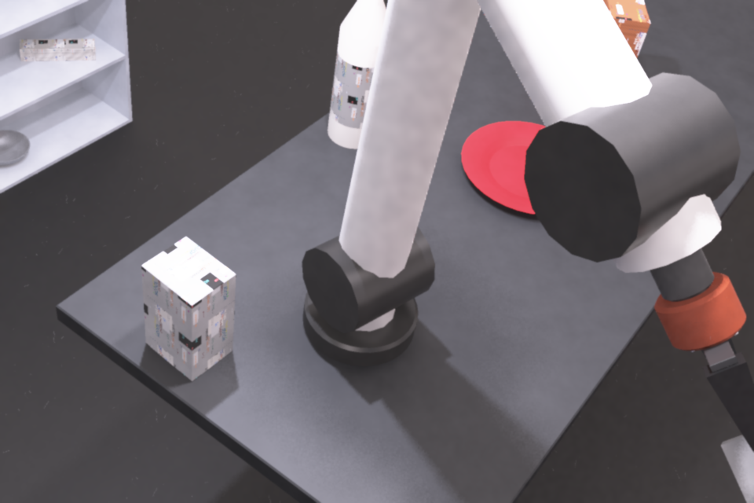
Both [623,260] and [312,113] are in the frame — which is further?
[312,113]

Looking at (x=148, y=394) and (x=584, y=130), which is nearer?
(x=584, y=130)

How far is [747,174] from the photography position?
1571 mm

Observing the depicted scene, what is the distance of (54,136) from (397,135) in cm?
178.3

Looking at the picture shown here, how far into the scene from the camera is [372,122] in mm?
973

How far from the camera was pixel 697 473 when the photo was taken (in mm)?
2064

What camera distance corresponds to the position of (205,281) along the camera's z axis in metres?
1.07

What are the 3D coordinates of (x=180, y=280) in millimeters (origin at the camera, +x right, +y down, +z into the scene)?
(-217, 32, 1071)

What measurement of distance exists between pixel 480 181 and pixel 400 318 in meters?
0.33

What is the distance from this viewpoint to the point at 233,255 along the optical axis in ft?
4.26

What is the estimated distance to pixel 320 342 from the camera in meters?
1.19

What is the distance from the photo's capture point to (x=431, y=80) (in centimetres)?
90.7

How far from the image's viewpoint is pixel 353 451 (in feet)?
3.65

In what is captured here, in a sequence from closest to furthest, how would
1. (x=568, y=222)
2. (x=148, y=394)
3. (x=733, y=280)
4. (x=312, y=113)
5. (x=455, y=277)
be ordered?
(x=568, y=222)
(x=455, y=277)
(x=148, y=394)
(x=733, y=280)
(x=312, y=113)

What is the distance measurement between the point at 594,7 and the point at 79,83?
2.17 metres

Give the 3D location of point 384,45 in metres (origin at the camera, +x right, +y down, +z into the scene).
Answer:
(0.007, -0.193, 0.910)

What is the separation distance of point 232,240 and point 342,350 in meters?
0.25

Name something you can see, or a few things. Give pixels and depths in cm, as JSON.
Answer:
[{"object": "box", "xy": [188, 307], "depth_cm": 105.6}]
